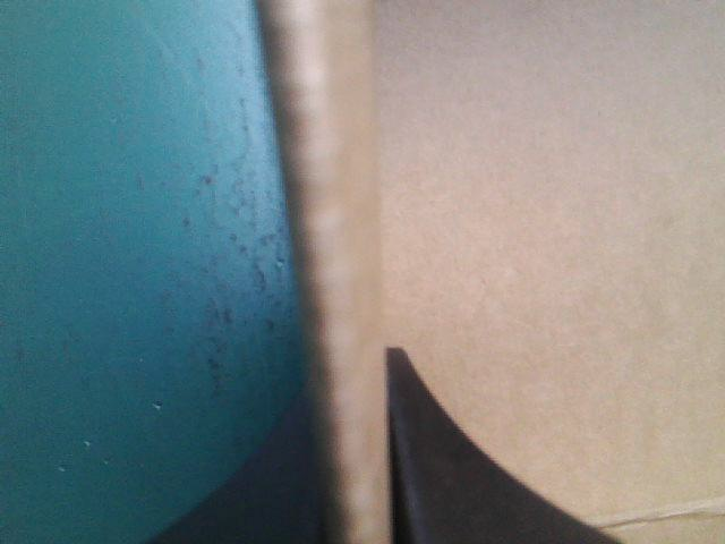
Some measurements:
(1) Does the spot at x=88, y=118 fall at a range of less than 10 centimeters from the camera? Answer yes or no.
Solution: no
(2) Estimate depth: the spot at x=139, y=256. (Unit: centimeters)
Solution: 24.0 centimeters
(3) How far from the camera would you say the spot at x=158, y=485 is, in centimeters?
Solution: 23.1 centimeters
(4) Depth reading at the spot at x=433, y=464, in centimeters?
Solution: 7.5 centimeters
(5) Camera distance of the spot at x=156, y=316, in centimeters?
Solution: 23.8 centimeters
